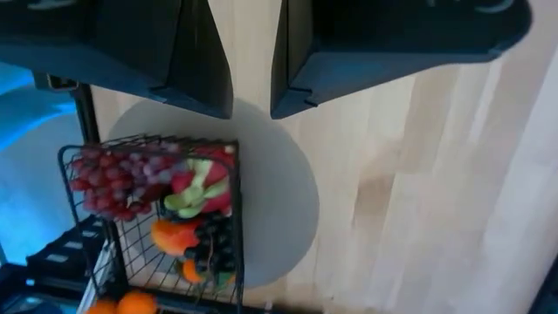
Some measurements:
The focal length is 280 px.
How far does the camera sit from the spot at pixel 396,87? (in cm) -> 36.0 cm.
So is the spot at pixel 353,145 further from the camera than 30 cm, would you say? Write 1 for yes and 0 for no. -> 1
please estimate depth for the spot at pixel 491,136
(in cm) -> 36.3 cm.
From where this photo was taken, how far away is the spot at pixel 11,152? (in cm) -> 153.8 cm.
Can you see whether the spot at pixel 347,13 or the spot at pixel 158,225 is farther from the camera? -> The spot at pixel 158,225.
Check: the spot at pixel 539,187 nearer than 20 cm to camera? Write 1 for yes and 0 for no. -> 0
